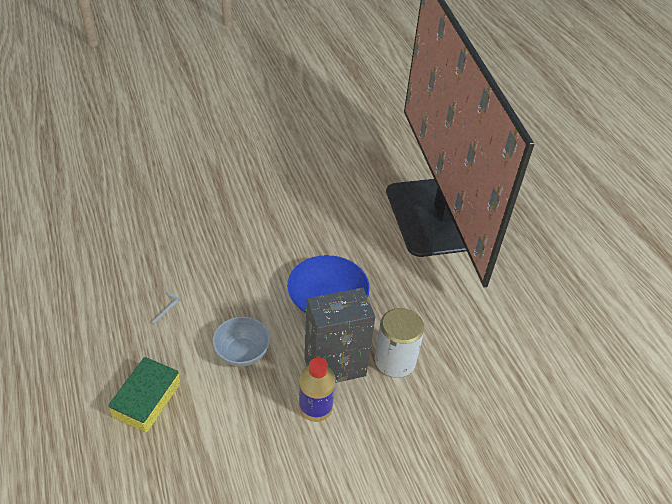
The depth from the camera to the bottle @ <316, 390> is 1.12 m.
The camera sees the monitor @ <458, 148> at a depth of 1.33 m.
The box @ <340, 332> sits 1.13 m from the camera.
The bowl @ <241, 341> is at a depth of 1.28 m.
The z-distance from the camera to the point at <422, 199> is 1.55 m.
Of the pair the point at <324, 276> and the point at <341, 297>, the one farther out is the point at <324, 276>.
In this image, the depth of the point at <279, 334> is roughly 1.30 m.
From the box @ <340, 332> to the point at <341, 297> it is 0.06 m.
